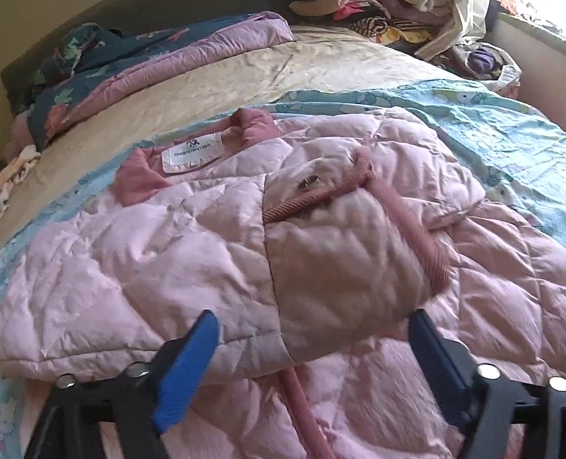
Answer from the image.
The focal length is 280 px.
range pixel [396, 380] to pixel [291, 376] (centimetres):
6.5
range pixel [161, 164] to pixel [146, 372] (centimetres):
34.6
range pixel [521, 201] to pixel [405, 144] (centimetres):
16.6
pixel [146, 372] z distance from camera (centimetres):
6.8
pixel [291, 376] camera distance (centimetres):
15.8
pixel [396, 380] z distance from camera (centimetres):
13.9
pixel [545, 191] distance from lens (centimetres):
24.4
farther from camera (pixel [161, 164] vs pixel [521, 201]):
pixel [161, 164]
